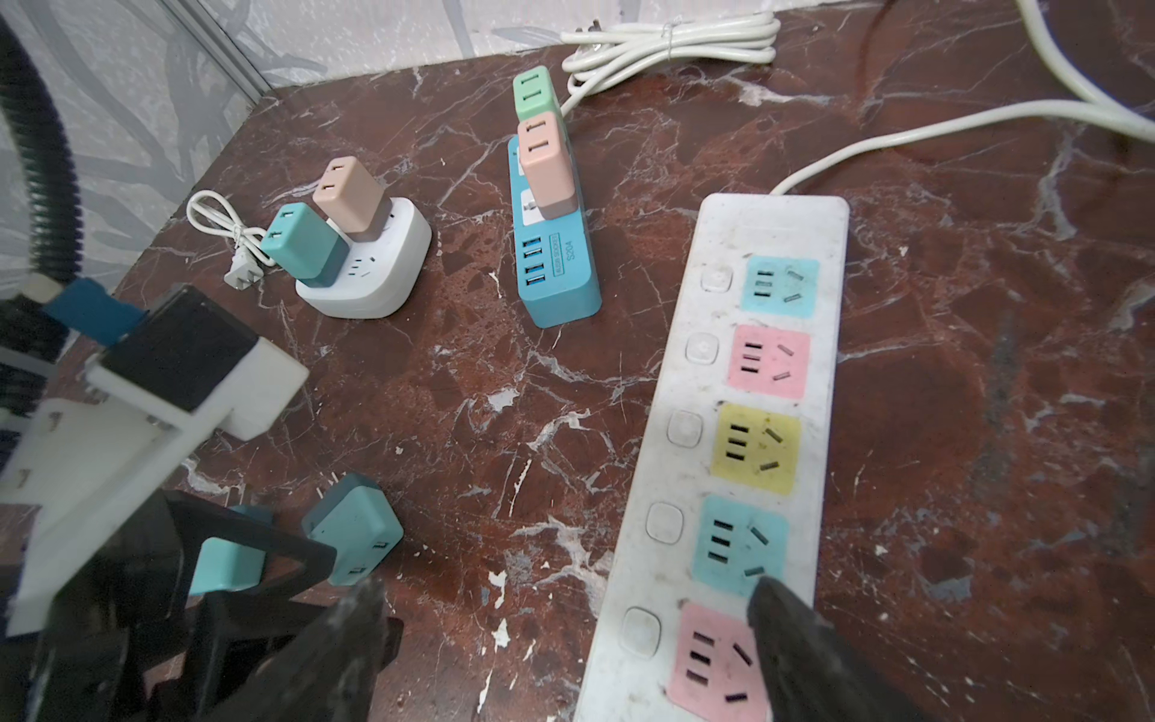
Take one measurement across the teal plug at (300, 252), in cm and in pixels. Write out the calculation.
Real size ≈ 4.4 cm
Edge pixels: (286, 270), (326, 223)
Apparent size = √((326 - 286)² + (270 - 223)²) = 62 px
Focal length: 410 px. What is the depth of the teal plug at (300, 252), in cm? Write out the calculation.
Distance from the camera = focal length × real size / apparent size = 410 × 4.4 / 62 = 29.1 cm
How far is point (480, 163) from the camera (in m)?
0.386
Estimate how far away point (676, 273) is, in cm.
27.4
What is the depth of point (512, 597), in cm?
21.8
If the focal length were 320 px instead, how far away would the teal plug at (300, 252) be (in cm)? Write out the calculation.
Distance from the camera = focal length × real size / apparent size = 320 × 4.4 / 62 = 22.7 cm
